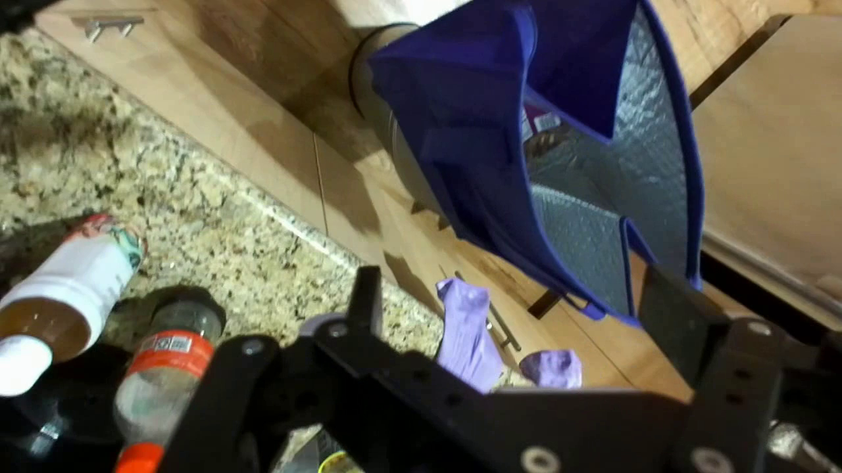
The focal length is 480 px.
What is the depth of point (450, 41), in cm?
46.7
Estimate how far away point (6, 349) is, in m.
0.314
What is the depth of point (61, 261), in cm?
38.5
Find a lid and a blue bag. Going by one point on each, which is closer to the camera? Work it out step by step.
Lid: at (24, 352), depth ≈ 31.7 cm
Blue bag: at (550, 67), depth ≈ 48.3 cm
Comparison: 31.7 < 48.3
Answer: lid
